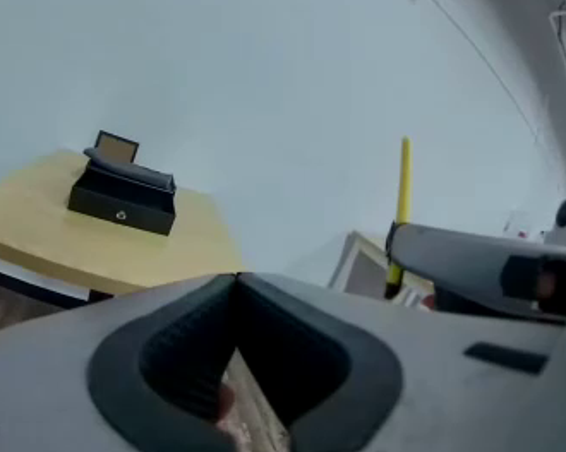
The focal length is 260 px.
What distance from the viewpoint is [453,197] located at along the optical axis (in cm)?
170.6

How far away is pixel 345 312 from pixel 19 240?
0.477 metres

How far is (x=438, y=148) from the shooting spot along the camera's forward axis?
1.448m

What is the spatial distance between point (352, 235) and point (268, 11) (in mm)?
1128

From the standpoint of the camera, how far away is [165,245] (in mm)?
530

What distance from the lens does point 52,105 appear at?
0.592 m

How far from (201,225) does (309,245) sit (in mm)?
690

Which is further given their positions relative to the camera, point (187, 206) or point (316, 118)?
point (316, 118)

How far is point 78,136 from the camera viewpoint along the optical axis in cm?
67.9

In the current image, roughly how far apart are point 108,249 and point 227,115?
25.75 inches

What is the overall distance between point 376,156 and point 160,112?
102.2 centimetres

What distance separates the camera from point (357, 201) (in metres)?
1.312

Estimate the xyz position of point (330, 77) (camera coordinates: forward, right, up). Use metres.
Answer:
(0.979, 0.223, 0.609)

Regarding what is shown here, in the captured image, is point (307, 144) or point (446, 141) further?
point (446, 141)

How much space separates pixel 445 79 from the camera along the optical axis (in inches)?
50.71

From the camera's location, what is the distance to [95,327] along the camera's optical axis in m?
0.068

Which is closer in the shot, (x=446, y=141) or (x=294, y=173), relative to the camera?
(x=294, y=173)

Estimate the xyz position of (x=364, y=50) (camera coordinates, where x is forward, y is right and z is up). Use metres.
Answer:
(0.995, 0.409, 0.763)

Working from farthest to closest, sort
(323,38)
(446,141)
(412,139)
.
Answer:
(446,141), (412,139), (323,38)

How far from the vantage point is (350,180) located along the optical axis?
124.0 centimetres

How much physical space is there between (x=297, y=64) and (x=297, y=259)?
34.98 inches

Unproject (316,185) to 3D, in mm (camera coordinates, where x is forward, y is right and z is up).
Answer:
(1164, 151, 175)

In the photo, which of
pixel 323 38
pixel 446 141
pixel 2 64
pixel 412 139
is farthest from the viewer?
pixel 446 141
